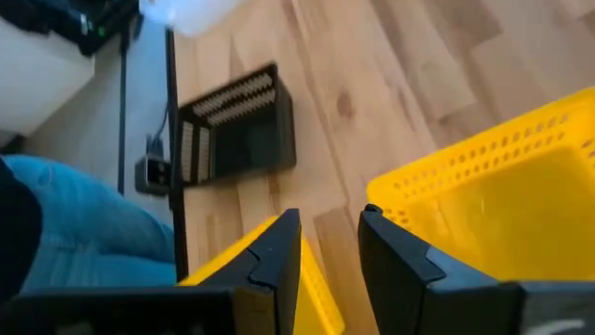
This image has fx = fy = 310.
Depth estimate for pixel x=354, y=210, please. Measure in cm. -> The depth is 29.5 centimetres.
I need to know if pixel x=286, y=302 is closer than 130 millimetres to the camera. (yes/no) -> Yes.
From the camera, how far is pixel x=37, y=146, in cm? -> Somewhere near 305.0 centimetres.
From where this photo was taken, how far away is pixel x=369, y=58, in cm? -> Roughly 32.9 centimetres from the viewpoint.
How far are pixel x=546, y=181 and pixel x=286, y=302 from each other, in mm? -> About 240 millimetres, straight-line.
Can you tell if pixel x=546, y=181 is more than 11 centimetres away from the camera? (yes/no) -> Yes.
